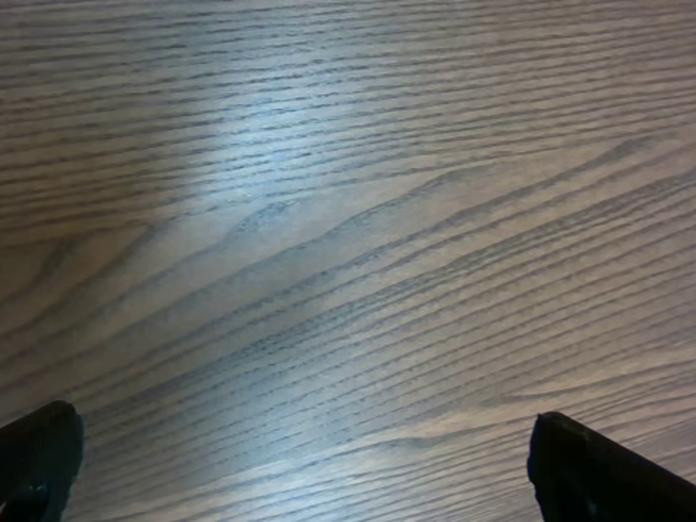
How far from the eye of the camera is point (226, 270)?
192 mm

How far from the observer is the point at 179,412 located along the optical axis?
0.646ft

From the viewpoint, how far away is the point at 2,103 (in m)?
0.155

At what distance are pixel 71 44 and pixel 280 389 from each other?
0.522 feet

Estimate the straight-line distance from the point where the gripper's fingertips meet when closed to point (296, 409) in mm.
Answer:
125

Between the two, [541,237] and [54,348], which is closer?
[54,348]

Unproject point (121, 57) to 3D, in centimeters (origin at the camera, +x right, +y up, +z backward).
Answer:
(-8.3, 7.4, -16.5)

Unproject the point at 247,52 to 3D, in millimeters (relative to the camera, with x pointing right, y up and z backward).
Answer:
(-39, 80, -178)

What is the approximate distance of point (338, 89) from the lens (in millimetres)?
192

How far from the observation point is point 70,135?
0.537 ft

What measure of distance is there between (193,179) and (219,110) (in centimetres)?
2.8

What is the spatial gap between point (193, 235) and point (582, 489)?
6.00 inches

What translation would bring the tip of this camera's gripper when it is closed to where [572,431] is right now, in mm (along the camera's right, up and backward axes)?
(48, 4, 9)

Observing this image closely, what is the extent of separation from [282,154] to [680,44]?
0.205 m

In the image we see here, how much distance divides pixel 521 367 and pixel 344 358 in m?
0.097

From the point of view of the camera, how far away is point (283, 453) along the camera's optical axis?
21.6 centimetres

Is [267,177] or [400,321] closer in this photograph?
[267,177]

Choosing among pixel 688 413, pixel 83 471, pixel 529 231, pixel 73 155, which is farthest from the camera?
pixel 688 413

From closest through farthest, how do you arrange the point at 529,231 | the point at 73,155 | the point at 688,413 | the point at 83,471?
the point at 73,155, the point at 83,471, the point at 529,231, the point at 688,413

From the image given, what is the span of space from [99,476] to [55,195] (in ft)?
0.391

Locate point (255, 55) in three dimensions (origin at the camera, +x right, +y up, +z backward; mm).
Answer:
(-36, 79, -180)

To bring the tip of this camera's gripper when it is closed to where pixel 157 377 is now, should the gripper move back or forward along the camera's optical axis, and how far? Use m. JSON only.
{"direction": "forward", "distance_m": 0.096}

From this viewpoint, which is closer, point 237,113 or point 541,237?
point 237,113

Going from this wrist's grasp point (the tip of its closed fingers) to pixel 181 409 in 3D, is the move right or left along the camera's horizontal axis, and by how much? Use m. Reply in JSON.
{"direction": "left", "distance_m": 0.063}

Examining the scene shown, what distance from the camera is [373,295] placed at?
0.215 metres

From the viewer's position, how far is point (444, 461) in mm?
247

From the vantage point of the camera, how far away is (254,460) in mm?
212
